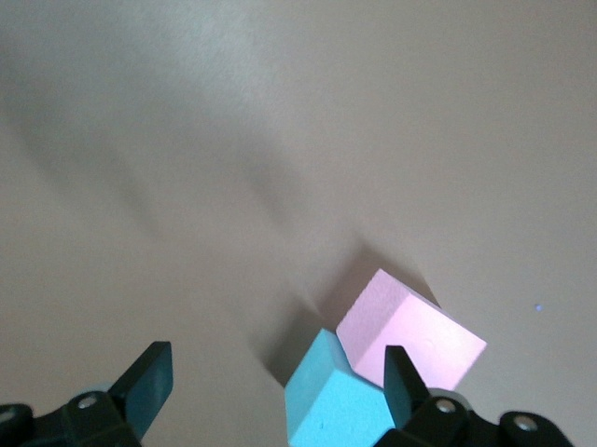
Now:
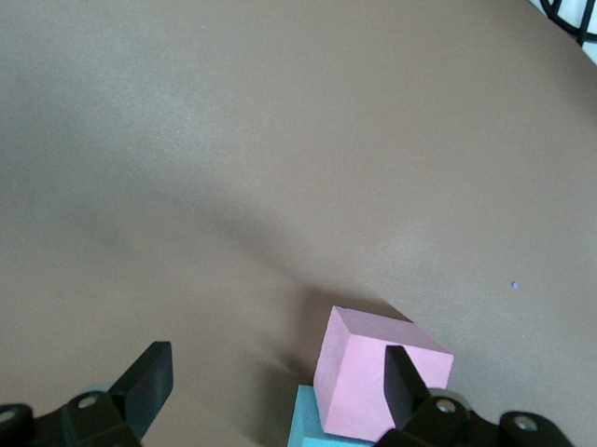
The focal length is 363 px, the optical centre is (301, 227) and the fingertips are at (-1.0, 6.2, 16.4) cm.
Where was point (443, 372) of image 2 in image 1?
[472, 355]
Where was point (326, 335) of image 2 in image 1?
[365, 292]
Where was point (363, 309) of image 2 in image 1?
[402, 281]
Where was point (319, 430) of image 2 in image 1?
[348, 369]
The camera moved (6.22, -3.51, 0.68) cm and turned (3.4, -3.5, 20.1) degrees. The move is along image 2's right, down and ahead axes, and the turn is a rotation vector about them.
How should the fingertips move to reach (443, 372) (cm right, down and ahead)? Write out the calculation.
Match in image 1: (472, 355)
Lens distortion: small
Without the rotation = (472, 355) rotated by (-3.4, 3.5, -20.1) degrees = (543, 309)
Parallax in x = 543 - 443 = 100 px
Pixels from centre = 543 - 301 = 242 px
Depth = (focal length × move right - pixels from centre × move ahead) / parallax = (363 × 6.22 - 242 × 0.68) / 100 = (2257.86 - 164.56) / 100 = 2093.3 / 100 = 20.9 cm
Right of the camera = (x - centre x) × depth / focal length = (443 - 301) × 20.9 / 363 = 8.2 cm
Down from the camera = (y - centre y) × depth / focal length = (372 - 227) × 20.9 / 363 = 8.3 cm
Offset = (right, down, depth) - fingertips = (8.2, 8.3, 20.9) - (-1.0, 6.2, 16.4) = (9.2, 2.1, 4.5) cm
Between the fingers? no
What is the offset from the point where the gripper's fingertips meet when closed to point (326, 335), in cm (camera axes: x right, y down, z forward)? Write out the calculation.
Match in image 1: (365, 292)
Lens distortion: small
Without the rotation = (365, 292) rotated by (-3.4, 3.5, -20.1) degrees = (411, 284)
Parallax in x = 411 - 326 = 85 px
Pixels from centre = 411 - 301 = 110 px
Depth = (focal length × move right - pixels from centre × move ahead) / parallax = (363 × 6.22 - 110 × 0.68) / 85 = (2257.86 - 74.8) / 85 = 2183.06 / 85 = 25.7 cm
Right of the camera = (x - centre x) × depth / focal length = (326 - 301) × 25.7 / 363 = 1.8 cm
Down from the camera = (y - centre y) × depth / focal length = (335 - 227) × 25.7 / 363 = 7.6 cm
Offset = (right, down, depth) - fingertips = (1.8, 7.6, 25.7) - (-1.0, 6.2, 16.4) = (2.8, 1.4, 9.3) cm
Between the fingers? no
